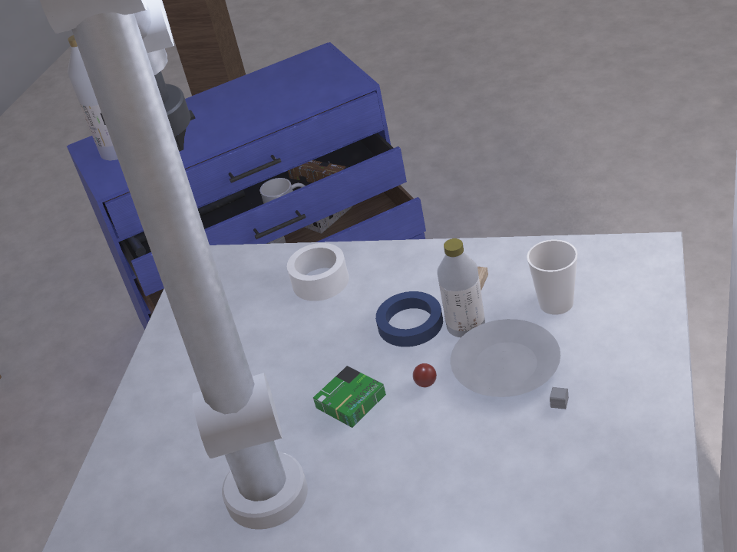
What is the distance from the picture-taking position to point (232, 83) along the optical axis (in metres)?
2.831

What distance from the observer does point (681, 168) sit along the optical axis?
3.218m

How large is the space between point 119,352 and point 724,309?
1.625 metres

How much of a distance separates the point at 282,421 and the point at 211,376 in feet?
1.053

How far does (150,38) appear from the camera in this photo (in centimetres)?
145.4

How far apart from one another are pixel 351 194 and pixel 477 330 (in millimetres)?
1031

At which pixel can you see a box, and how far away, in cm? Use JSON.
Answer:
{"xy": [349, 396], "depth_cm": 167.2}

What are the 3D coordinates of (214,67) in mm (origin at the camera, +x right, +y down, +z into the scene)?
(-483, -656, 3402)

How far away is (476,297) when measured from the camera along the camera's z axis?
1722 millimetres

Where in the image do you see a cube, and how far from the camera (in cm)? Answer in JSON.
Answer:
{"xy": [559, 398], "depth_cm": 159.9}

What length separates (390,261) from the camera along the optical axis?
6.389 feet

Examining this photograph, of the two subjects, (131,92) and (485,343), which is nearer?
(131,92)

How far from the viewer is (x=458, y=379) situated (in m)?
1.669

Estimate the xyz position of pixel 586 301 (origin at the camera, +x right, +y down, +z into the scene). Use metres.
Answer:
(0.359, 0.042, 1.780)

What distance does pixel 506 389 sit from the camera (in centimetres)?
164.8

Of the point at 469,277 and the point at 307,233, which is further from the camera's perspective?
the point at 307,233

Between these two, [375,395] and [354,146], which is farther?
[354,146]

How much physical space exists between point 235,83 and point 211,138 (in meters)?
0.254

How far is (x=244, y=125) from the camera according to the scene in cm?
266.0
